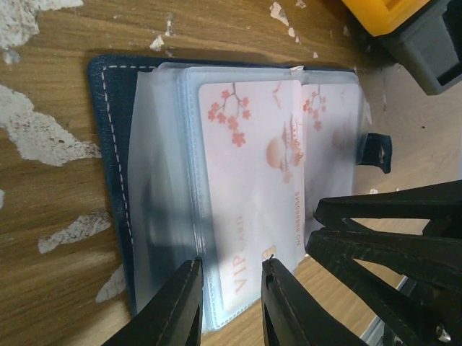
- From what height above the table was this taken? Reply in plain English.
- The camera is at 8.7 cm.
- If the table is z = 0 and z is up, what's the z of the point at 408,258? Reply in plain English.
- Its height is 6.0 cm.
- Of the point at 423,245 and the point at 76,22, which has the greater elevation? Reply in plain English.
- It's the point at 423,245.
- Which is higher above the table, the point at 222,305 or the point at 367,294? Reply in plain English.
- It's the point at 367,294.
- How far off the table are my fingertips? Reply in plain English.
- I'd estimate 2.3 cm.
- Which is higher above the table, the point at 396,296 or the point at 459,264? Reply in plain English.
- It's the point at 459,264.
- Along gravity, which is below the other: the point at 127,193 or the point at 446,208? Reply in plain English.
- The point at 127,193 is lower.
